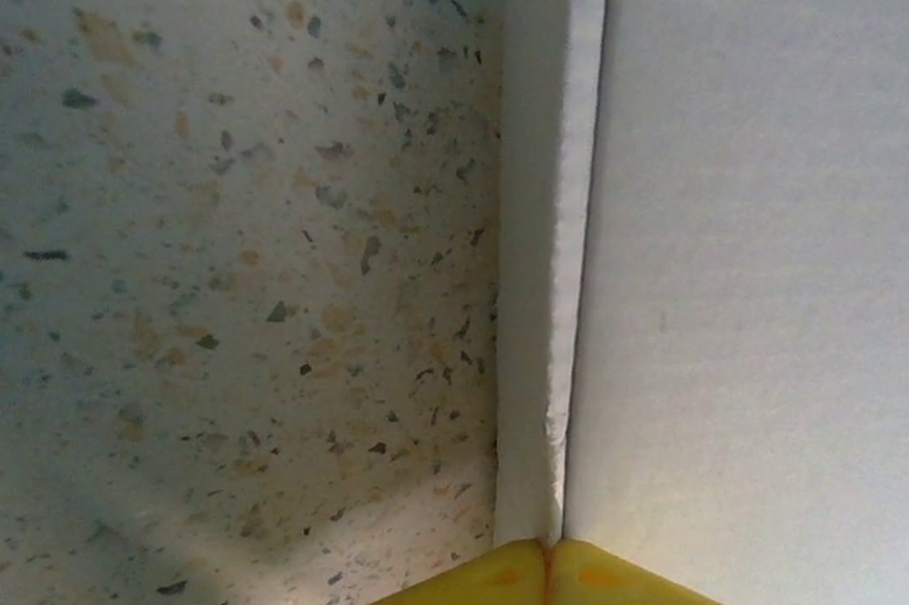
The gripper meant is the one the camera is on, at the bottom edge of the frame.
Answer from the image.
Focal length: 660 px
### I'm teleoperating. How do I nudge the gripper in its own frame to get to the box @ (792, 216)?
right 3.4 centimetres, then up 4.6 centimetres, then forward 2.3 centimetres

